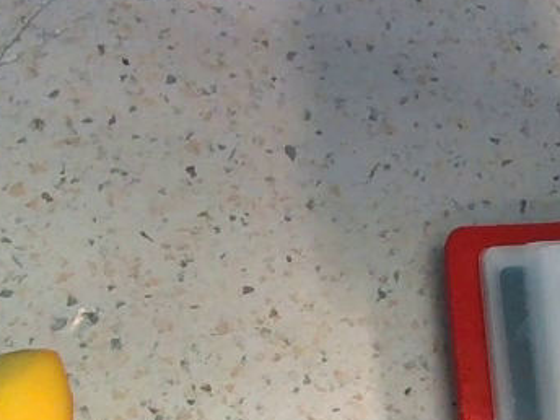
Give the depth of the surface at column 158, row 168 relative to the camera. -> 17.7 cm
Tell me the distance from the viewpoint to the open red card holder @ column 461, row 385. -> 17.2 cm
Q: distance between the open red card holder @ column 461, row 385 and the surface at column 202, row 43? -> 12.0 cm
